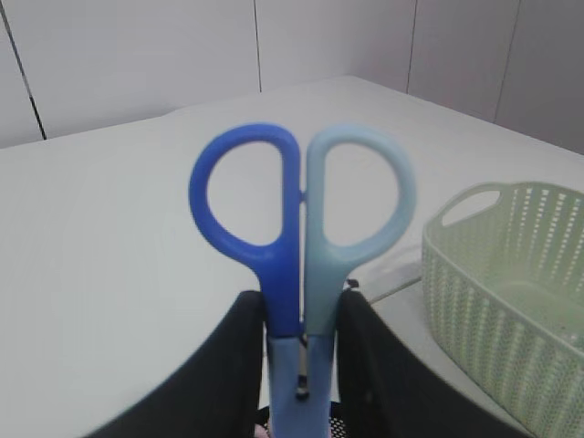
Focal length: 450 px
1. Do you know how far the fingertips are from the scissors seen at 274,264? Tell me briefly.
0.022 metres, roughly.
